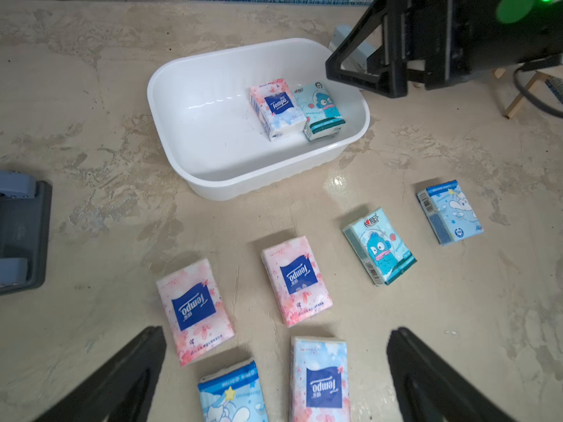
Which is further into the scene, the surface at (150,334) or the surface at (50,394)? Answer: surface at (50,394)
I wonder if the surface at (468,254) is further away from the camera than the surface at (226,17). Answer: no
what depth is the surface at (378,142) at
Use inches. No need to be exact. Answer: 14
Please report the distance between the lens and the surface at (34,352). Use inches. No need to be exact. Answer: 8
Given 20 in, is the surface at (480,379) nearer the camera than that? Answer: yes
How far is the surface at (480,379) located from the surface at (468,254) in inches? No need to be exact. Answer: 5
